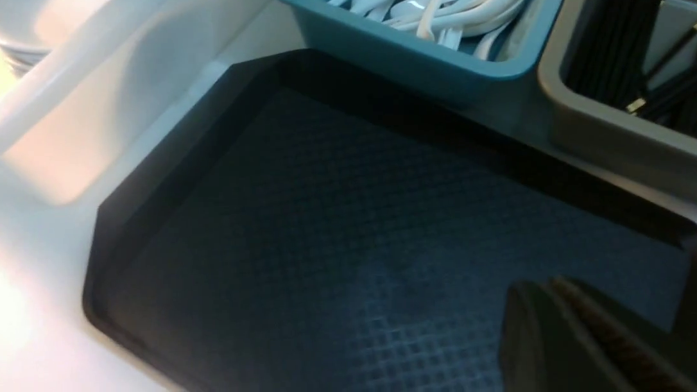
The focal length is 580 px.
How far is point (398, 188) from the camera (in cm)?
47.5
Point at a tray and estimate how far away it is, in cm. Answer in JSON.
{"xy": [325, 227], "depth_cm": 45.5}
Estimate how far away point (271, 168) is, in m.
0.483
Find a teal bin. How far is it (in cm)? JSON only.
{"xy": [439, 72], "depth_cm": 46.7}
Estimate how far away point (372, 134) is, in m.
0.503
